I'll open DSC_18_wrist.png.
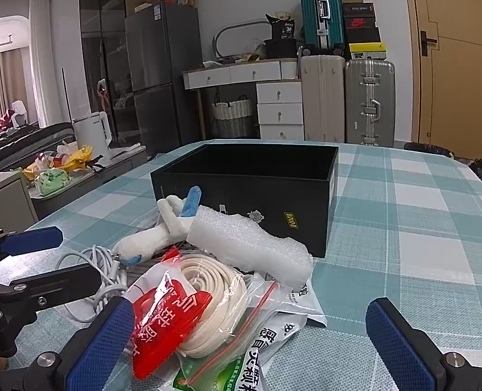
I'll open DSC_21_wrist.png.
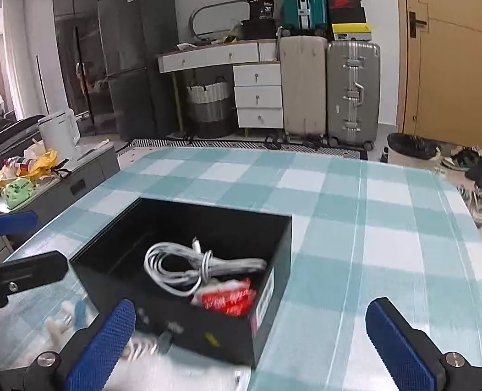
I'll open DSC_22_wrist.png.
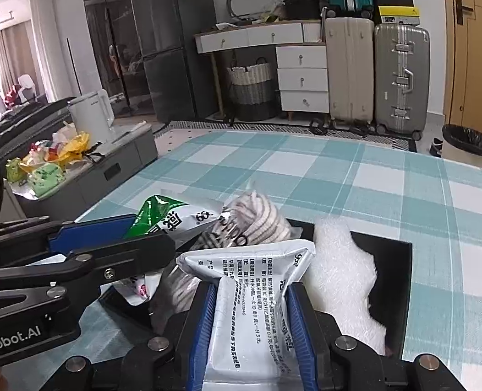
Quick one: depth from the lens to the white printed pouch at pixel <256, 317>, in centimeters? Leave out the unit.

10.0

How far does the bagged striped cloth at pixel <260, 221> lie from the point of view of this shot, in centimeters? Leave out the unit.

17.9

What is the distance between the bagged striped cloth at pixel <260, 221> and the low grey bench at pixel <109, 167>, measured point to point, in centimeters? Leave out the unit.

98.9

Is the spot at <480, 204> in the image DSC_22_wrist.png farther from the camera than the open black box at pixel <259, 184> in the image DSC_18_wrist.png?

Yes.

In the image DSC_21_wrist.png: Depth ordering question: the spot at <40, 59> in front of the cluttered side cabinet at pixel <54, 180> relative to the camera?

No.

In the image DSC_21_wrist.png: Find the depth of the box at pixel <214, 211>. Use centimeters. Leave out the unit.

28.7

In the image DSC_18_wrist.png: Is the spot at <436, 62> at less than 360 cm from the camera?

Yes.

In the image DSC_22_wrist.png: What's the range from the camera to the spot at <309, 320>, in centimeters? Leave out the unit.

8.3

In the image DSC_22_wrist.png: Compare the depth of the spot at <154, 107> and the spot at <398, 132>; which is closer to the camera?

spot at <398, 132>

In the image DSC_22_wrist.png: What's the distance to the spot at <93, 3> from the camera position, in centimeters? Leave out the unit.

239.5

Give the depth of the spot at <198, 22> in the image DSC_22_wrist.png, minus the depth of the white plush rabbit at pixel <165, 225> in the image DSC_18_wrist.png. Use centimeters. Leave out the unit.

187.7

